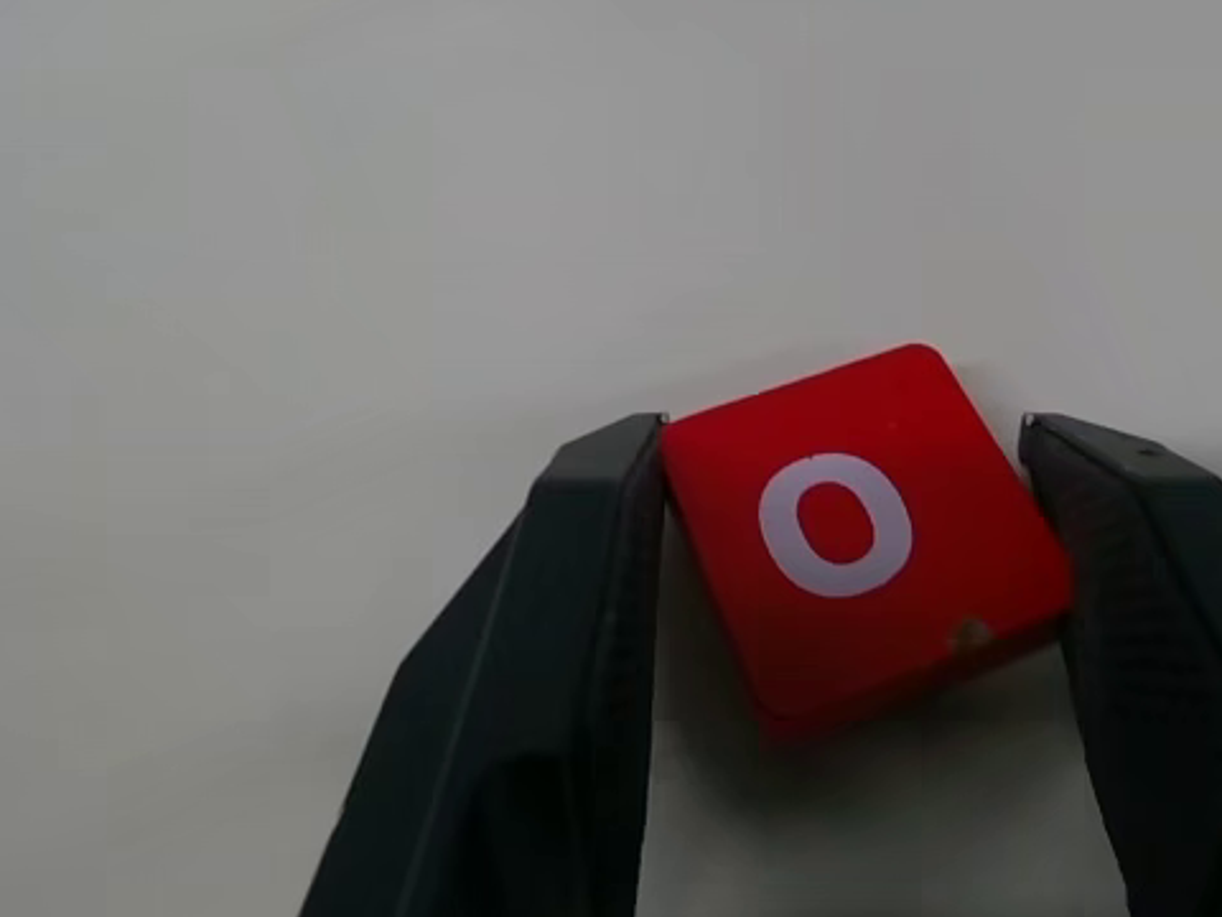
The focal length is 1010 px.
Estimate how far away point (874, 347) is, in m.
0.120
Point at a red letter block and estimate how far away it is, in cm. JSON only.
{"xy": [864, 533], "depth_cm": 9.3}
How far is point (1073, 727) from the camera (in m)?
0.095
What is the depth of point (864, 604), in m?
0.090
